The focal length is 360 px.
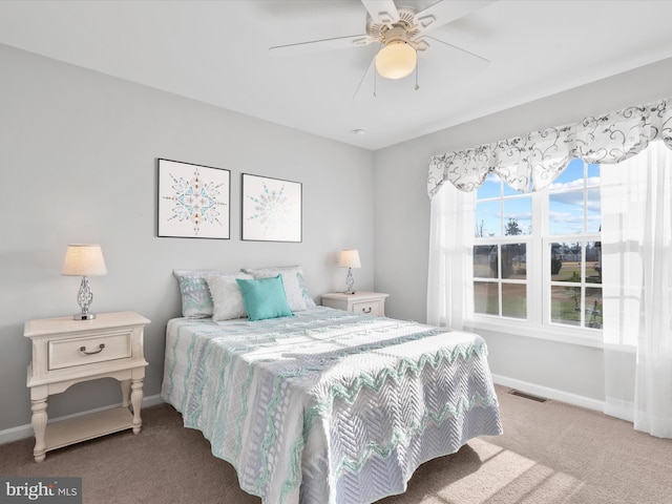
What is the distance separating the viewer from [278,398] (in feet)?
5.15

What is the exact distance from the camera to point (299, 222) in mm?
3949

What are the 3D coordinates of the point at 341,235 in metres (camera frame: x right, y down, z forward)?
(0.07, -0.20, 4.39)

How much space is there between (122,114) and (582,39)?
3.32 m

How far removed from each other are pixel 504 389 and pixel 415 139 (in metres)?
2.81

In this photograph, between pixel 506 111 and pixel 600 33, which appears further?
pixel 506 111

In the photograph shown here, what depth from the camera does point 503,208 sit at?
356 cm

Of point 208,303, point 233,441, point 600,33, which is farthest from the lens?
point 208,303

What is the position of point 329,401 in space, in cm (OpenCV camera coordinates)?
(-3, 63, 151)

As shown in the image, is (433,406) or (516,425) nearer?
(433,406)

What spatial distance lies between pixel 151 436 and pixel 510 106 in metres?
3.96

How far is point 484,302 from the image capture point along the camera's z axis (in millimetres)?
3703

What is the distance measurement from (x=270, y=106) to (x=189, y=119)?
0.72 m

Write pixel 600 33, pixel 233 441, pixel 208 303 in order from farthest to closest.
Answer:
pixel 208 303
pixel 600 33
pixel 233 441

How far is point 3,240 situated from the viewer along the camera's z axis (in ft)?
7.82

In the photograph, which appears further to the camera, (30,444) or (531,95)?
(531,95)

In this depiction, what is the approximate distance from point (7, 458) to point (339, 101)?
3453 millimetres

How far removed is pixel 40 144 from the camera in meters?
2.52

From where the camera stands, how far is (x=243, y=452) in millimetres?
1689

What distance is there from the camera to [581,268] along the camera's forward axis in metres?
3.06

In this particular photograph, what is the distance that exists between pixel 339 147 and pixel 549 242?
8.17ft

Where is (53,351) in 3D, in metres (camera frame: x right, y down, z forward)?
(-1.70, 0.60, 2.17)

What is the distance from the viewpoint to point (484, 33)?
7.34 feet
